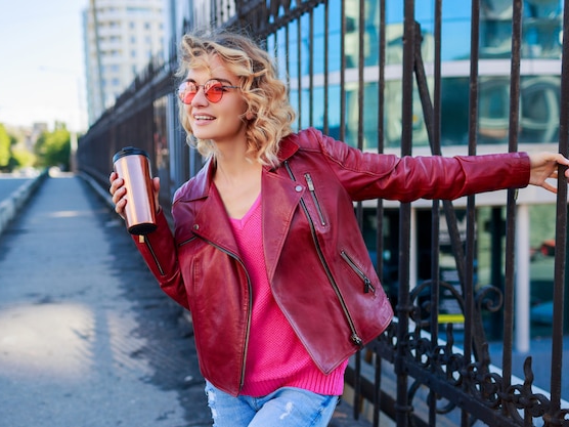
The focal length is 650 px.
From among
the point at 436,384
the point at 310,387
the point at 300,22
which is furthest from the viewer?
the point at 300,22

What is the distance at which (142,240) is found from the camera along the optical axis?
7.05 ft

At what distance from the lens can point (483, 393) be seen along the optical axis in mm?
2592

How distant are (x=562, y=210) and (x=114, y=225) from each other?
12408 millimetres

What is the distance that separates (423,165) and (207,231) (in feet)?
2.44

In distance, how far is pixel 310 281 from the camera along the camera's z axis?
2.09 metres

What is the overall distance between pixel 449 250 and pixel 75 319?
12.1 m

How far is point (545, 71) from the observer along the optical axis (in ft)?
49.1

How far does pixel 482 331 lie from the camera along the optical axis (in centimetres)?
306

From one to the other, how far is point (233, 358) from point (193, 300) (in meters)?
0.24

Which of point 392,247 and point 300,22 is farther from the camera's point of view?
point 392,247

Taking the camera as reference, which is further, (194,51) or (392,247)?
(392,247)

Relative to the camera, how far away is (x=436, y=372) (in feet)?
9.66

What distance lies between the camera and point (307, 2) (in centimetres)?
374

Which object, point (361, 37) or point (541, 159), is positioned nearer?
point (541, 159)

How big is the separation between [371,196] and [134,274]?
261 inches

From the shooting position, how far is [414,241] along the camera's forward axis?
652 inches

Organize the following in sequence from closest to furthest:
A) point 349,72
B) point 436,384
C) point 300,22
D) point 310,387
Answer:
point 310,387 < point 436,384 < point 300,22 < point 349,72

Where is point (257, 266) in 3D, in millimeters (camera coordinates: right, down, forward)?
(-89, 174, 2122)

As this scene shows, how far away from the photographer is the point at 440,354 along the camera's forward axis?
2911 millimetres

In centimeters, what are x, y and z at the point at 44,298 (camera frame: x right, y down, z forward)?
(-262, 93, 705)

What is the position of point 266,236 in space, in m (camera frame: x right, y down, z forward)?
(-0.06, 0.07, 2.06)

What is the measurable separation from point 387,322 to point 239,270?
0.52 meters
